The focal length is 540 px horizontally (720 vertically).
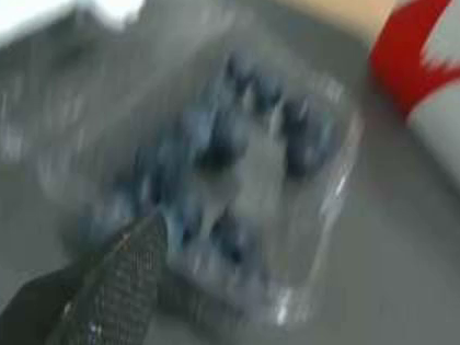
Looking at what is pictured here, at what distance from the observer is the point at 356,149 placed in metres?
0.377

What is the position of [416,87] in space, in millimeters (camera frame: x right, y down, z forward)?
(165, -57, 448)

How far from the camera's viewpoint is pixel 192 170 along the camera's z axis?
0.265 meters

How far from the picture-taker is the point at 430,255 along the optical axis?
0.325 metres

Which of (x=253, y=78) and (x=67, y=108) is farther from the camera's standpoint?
(x=253, y=78)

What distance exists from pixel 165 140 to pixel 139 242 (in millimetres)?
152

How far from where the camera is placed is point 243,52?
395 millimetres

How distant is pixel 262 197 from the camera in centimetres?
28.5

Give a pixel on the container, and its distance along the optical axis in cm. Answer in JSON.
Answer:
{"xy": [221, 144], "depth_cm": 27.5}

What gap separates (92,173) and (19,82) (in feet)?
0.163

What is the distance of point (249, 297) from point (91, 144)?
0.087 metres

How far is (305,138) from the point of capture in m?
0.323

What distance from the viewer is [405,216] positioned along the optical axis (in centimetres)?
34.4

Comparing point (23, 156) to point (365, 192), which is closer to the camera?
point (23, 156)

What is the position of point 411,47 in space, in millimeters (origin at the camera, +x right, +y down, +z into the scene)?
(162, -84, 455)

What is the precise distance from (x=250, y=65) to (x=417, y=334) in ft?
0.613

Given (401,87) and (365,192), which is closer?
(365,192)

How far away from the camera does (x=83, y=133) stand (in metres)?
0.255
